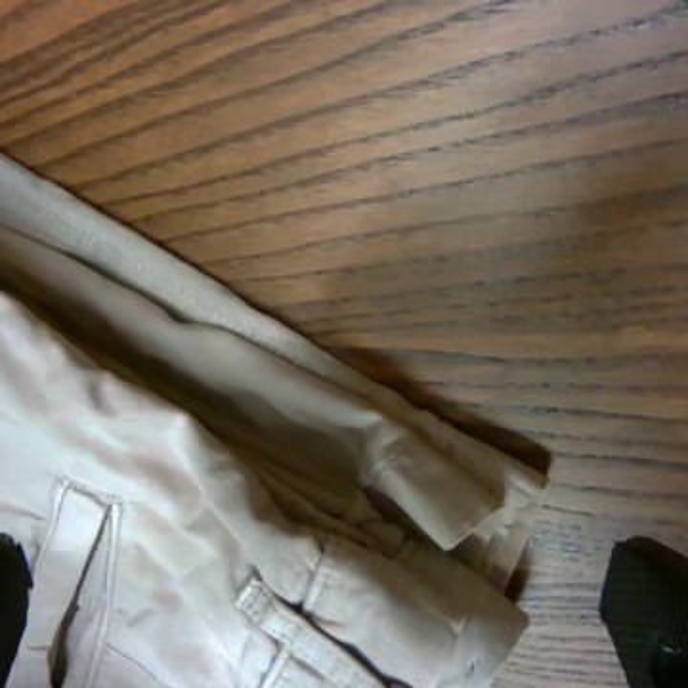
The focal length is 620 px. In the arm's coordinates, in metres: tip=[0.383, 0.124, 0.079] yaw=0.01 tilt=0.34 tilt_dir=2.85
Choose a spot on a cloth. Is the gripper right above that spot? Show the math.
Cloth: pixel (318, 560)
Going straight down, the gripper lands at: (418, 370)
Gap right in the image ~ -0.017 m
Gap up in the image ~ -0.043 m
Image right, in the arm's axes = (cos(yaw), sin(yaw)) = (cos(0.01), sin(0.01)) = (1.000, 0.010)
Image up, in the arm's axes = (-sin(yaw), cos(yaw)) = (-0.010, 1.000)
Move = gap right * image right + gap up * image up = -0.017 * (1.000, 0.010) + (-0.043) * (-0.010, 1.000) = (-0.017, -0.043) m
New position = tip + move = (0.383, 0.124) + (-0.017, -0.043) = (0.366, 0.081) m
Distance to move = sqrt((-0.017)**2 + (-0.043)**2) = 0.046 m
Lined up (within 0.02 m)? 0.046 >= 0.02, so no
